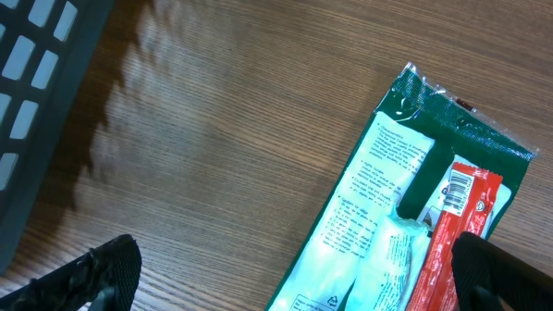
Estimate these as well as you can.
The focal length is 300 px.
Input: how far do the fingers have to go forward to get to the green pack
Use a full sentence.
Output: Counting only the direction the gripper points, the green pack is ahead of the jaw tips by 15.9 centimeters.
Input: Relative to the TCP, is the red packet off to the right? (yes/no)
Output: Yes.
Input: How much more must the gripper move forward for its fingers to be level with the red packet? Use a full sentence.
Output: Along the tool axis, the red packet sits beyond the tool tip by 13.0 centimeters.
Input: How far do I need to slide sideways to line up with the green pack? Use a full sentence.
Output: Laterally, the green pack lies away from the gripper tips by 10.9 centimeters right.
